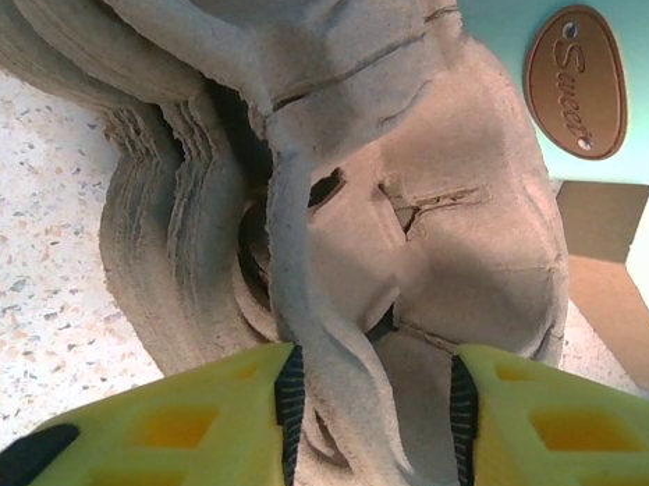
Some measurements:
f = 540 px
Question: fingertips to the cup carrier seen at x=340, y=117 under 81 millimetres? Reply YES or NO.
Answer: YES

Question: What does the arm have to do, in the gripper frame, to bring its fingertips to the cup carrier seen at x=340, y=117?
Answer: 7 millimetres to the left; 33 millimetres up; 33 millimetres forward

